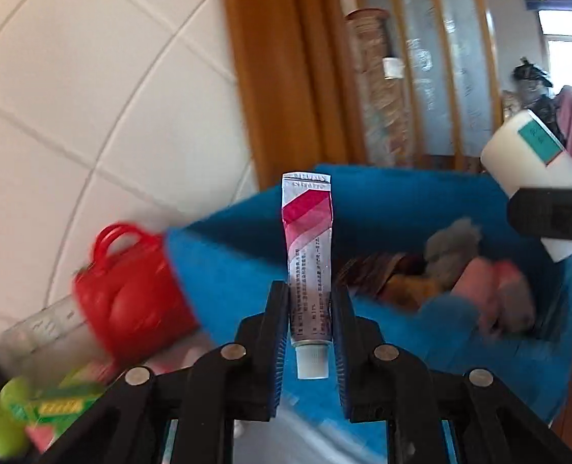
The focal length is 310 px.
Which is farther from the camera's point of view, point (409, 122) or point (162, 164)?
point (409, 122)

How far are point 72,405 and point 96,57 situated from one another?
727 mm

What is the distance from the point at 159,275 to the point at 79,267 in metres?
0.228

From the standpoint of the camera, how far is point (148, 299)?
597 mm

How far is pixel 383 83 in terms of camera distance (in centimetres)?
115.4

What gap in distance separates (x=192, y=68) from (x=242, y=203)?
45.1 centimetres

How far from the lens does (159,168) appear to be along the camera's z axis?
2.448 feet

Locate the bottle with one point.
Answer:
(532, 158)

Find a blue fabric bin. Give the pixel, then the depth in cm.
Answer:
[388, 219], 61.7 cm

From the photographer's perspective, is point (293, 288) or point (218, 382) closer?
point (218, 382)

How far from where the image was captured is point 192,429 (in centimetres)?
5.5

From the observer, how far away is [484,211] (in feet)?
1.514

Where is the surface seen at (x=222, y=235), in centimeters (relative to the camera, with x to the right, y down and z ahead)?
(-12.1, 0.7, 58.7)

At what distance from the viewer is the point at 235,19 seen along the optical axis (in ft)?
2.292

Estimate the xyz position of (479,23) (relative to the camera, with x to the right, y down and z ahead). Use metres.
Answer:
(0.844, -0.917, 0.950)

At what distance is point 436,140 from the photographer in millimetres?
1389

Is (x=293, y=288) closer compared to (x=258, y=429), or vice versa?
(x=293, y=288)

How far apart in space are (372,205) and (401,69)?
911 millimetres

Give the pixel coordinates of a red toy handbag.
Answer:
(124, 290)

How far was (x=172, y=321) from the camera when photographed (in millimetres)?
642
